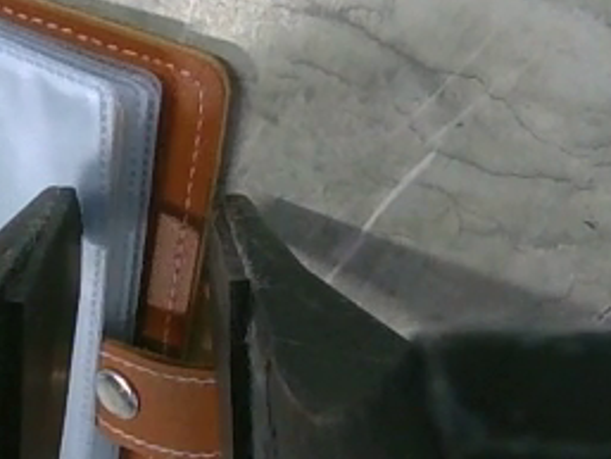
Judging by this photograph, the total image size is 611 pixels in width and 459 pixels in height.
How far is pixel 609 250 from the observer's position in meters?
0.137

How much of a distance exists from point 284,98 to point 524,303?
4.7 cm

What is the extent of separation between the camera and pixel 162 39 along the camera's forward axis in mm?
145

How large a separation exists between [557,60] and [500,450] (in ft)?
0.333

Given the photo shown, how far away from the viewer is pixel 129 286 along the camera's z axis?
0.518ft

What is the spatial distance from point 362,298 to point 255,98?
0.037 m

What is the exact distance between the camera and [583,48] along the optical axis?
12.5 cm

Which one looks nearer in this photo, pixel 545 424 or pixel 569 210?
pixel 545 424

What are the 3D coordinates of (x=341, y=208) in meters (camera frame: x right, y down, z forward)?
(0.005, -0.004, 0.150)

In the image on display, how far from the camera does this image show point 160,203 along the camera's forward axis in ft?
0.508

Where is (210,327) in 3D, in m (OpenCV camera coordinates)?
(-0.017, 0.017, 0.165)

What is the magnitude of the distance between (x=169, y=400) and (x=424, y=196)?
0.057 meters

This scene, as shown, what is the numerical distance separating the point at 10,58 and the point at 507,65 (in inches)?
3.04

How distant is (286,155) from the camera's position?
149 mm

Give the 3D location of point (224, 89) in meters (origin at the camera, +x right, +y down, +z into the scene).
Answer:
(-0.013, -0.022, 0.143)

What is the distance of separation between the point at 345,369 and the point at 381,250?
7.2 cm

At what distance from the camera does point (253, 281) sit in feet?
0.338

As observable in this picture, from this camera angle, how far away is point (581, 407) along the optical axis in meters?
0.035

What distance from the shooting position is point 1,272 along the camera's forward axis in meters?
0.105

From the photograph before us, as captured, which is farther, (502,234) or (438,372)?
(502,234)

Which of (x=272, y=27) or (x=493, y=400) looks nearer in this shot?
(x=493, y=400)
